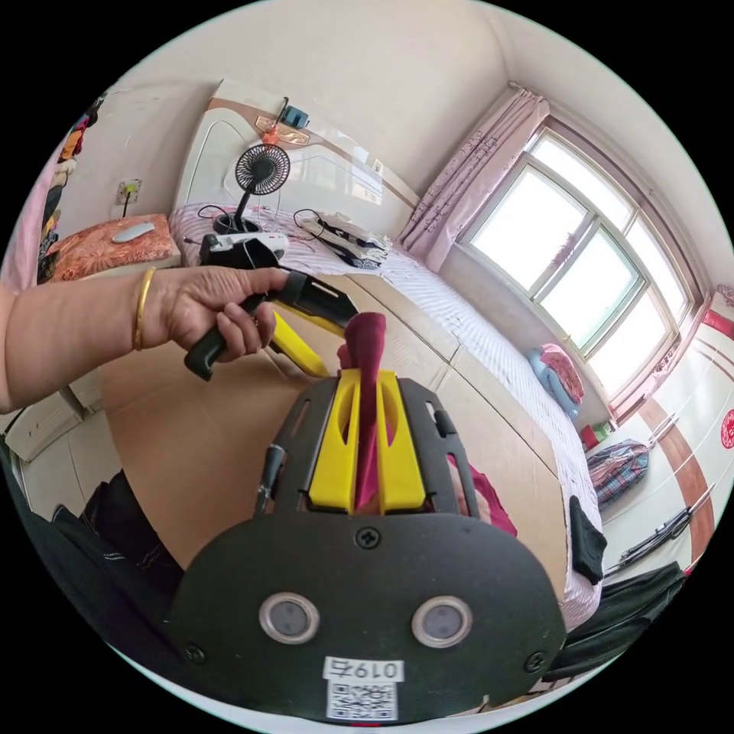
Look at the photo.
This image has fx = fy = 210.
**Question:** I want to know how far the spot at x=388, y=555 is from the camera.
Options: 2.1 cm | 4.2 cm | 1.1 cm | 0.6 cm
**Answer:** 4.2 cm

